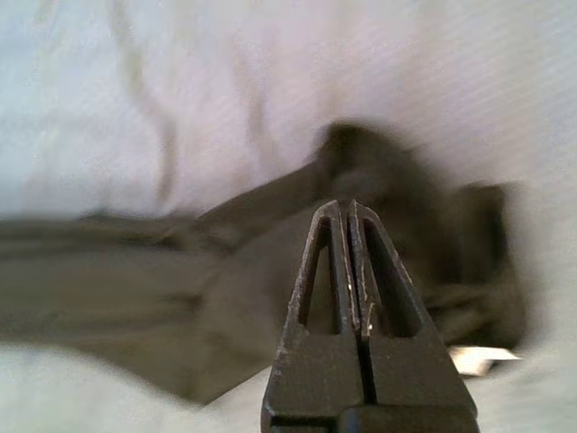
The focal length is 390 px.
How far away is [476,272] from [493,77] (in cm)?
13.6

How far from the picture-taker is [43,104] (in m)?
0.374

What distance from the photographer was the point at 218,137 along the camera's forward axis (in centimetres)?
32.3

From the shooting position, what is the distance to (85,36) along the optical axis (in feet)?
1.183

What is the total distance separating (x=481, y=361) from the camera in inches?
9.71

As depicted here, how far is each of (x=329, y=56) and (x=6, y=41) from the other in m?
0.316

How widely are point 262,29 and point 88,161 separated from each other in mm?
193

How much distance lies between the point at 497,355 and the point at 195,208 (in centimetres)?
24.9

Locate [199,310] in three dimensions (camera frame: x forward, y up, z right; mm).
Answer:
(285, -68, -64)

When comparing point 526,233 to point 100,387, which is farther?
point 100,387

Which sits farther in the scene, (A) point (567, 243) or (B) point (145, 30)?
(B) point (145, 30)

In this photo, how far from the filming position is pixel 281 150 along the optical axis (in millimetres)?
306

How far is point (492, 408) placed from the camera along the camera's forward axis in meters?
0.250

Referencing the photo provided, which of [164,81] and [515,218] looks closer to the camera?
[515,218]

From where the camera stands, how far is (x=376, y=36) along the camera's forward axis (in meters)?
0.283

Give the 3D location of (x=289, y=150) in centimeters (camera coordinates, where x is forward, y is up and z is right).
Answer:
(30.4, 5.1, 0.1)

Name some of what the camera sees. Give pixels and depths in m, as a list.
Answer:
- garment (105, 289): 0.299 m

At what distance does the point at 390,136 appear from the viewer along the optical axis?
0.915ft
